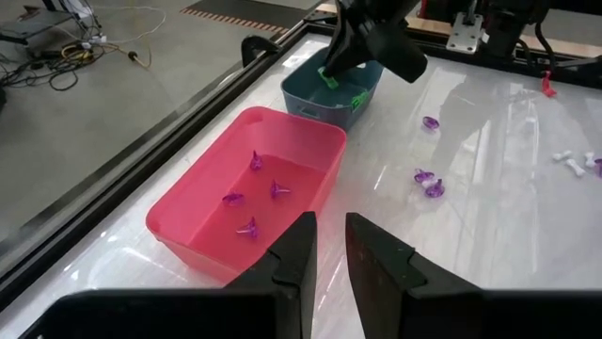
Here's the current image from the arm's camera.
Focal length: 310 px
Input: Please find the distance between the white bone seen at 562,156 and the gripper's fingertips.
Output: 16.6 inches
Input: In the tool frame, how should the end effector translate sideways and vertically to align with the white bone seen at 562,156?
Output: right 12.5 inches; down 2.2 inches
